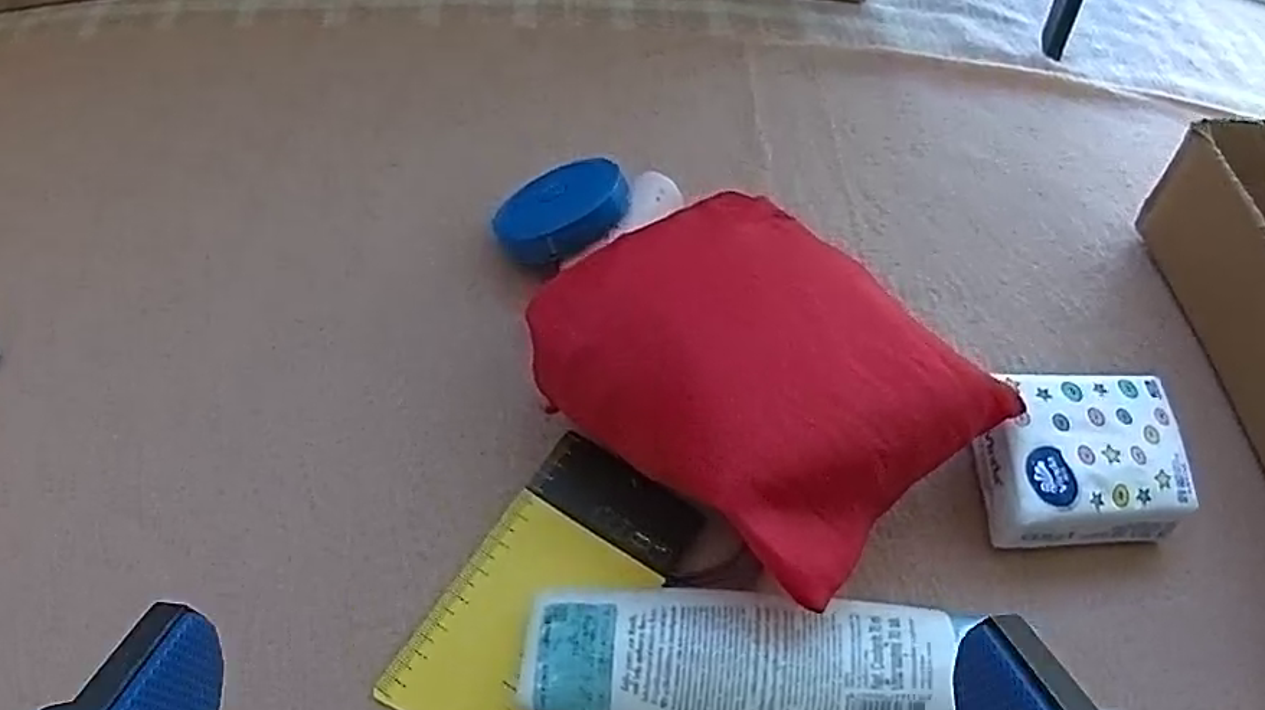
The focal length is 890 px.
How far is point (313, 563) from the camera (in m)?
0.252
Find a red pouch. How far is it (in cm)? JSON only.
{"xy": [760, 378], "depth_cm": 23.1}
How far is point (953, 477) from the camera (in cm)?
27.7
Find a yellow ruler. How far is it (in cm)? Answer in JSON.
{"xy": [471, 638], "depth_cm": 24.0}
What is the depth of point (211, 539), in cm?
25.3
